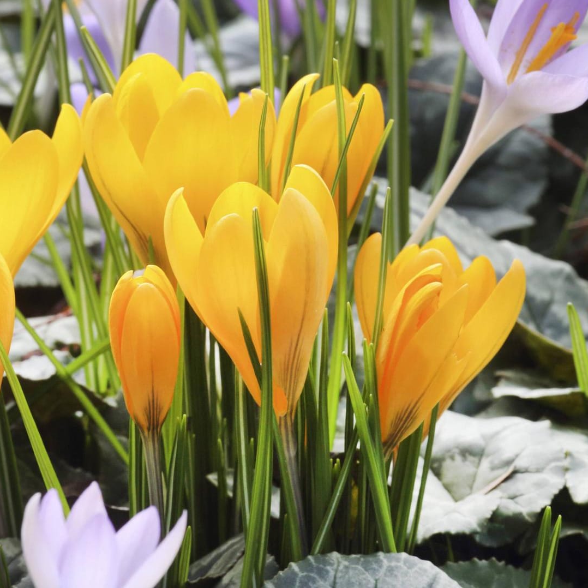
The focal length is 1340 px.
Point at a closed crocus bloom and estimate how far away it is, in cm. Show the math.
Location: (236, 279)
Edges: (246, 184), (282, 414)
Size in the image = sqrt((282 - 246)**2 + (414 - 184)**2) = 233 px
Physical size ~ 4.2 cm
Depth = focal length * physical size / size in the image = 1340 * 4.2 / 233 = 24.2 cm
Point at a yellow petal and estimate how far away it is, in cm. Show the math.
Location: (295, 293)
Edges: (285, 412), (301, 197)
Size in the image = sqrt((301 - 285)**2 + (412 - 197)**2) = 216 px
Physical size ~ 3.9 cm
Depth = focal length * physical size / size in the image = 1340 * 3.9 / 216 = 24.2 cm
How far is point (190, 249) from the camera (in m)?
0.24
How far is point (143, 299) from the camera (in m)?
0.24
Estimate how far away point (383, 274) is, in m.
0.27
